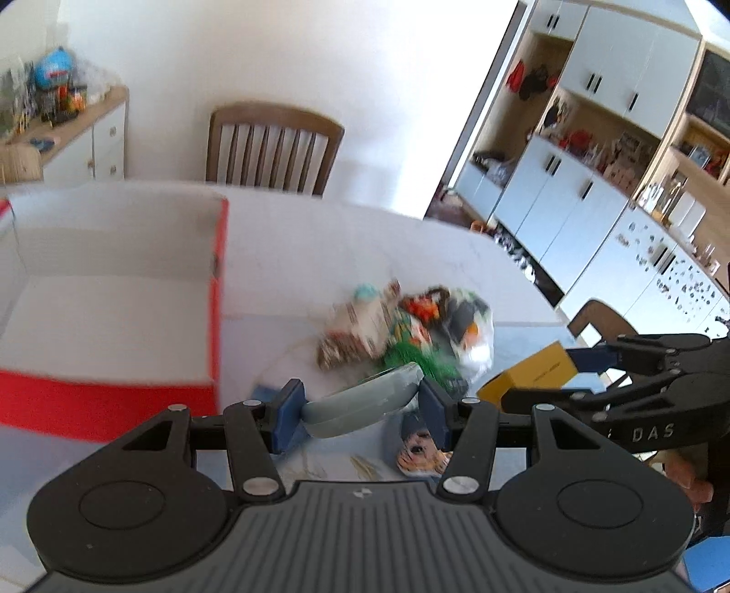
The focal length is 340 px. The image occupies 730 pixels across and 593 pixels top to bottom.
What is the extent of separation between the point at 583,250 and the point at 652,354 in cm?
217.0

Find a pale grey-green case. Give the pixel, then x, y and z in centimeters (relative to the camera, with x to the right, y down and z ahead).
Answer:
(365, 403), at (0.1, 3.8, 12.5)

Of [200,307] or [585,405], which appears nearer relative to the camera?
[585,405]

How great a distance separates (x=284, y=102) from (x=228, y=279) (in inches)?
36.61

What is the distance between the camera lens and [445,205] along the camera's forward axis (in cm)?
294.2

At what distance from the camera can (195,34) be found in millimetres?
738

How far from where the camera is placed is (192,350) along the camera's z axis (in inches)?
11.76

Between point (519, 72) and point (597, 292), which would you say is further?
point (519, 72)

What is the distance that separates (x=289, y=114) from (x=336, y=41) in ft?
1.024

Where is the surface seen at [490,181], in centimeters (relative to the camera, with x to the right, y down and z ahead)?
(112.0, -106.3, 268.0)

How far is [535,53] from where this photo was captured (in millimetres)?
2196

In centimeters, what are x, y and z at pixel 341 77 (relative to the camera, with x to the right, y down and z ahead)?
(-7.1, -79.3, 100.6)

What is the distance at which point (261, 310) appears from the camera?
371 millimetres

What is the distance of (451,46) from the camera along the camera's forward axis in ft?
3.229

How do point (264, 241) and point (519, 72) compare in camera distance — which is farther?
point (519, 72)

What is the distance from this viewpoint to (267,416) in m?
0.101

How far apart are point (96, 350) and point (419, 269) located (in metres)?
0.455

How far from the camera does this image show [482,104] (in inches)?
101.75
